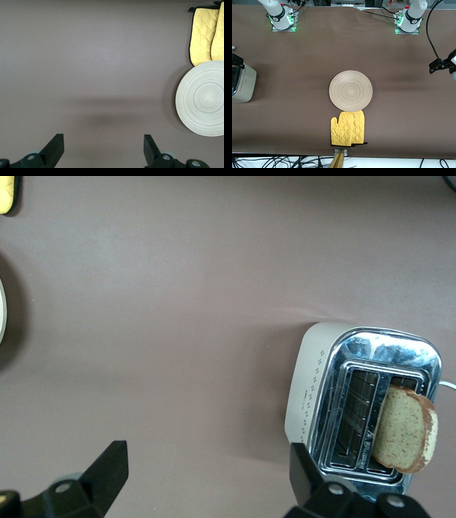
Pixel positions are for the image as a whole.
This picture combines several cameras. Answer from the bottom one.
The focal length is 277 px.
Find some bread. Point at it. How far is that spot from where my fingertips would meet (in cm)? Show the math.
Where the fingertips would meet: pixel (211, 448), depth ≈ 16.4 cm
Bread: pixel (406, 427), depth ≈ 34.4 cm
Ahead = object depth − fingertip depth = 34.4 − 16.4 = 18.0 cm
Right of the fingertips ≈ 23.3 cm
Down from the fingertips ≈ 4.0 cm
Total distance = √(ahead² + right² + down²) = √(18.0² + 23.3² + 4.0²) = 29.7 cm
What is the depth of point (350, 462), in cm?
38.7
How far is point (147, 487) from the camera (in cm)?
58.2
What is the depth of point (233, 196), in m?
0.50
